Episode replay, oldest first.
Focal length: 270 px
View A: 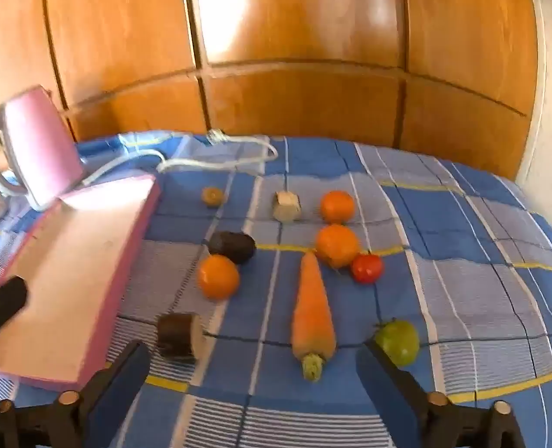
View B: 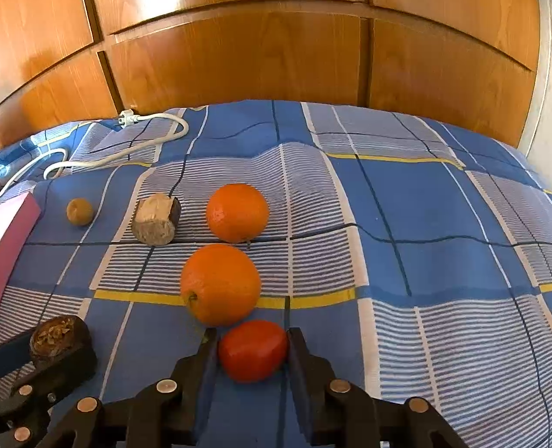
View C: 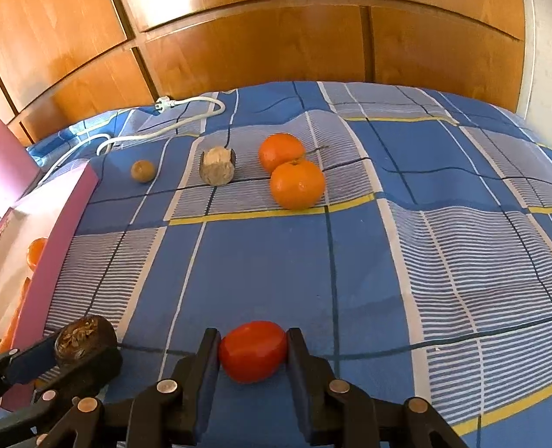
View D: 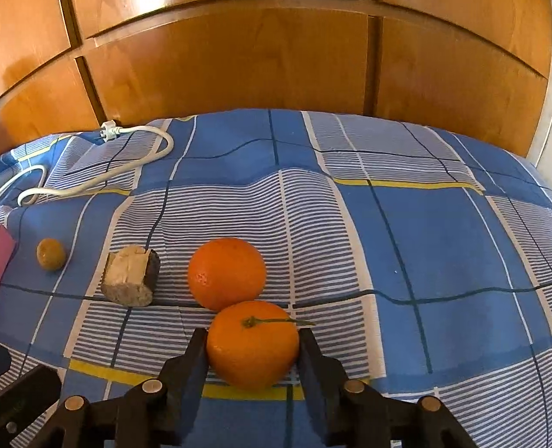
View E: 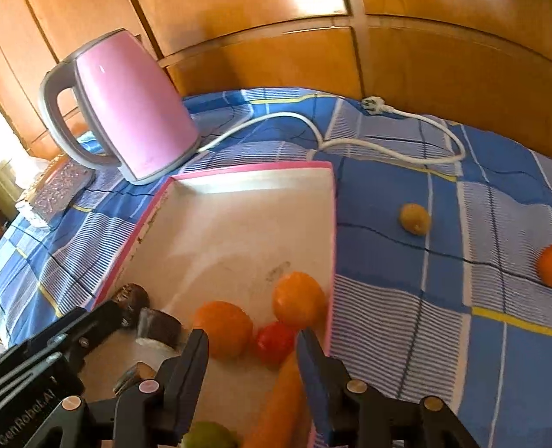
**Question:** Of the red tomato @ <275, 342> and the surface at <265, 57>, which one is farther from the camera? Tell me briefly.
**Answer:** That's the surface at <265, 57>.

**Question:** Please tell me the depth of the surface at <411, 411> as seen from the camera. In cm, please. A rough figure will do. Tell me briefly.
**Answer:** I'd say 6 cm.

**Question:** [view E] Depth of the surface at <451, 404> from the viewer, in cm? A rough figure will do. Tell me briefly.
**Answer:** 11 cm, roughly.

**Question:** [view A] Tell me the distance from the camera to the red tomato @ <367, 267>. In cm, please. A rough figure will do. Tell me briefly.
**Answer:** Maybe 22 cm.

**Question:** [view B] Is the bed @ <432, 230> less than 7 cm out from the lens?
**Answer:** No.

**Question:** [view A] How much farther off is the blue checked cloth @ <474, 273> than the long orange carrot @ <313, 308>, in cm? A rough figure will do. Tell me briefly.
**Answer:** 5 cm farther.

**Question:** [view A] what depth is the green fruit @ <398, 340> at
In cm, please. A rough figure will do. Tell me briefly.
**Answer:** That's 15 cm.

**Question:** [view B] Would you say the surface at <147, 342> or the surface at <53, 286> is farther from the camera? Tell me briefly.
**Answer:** The surface at <53, 286>, it's more distant.

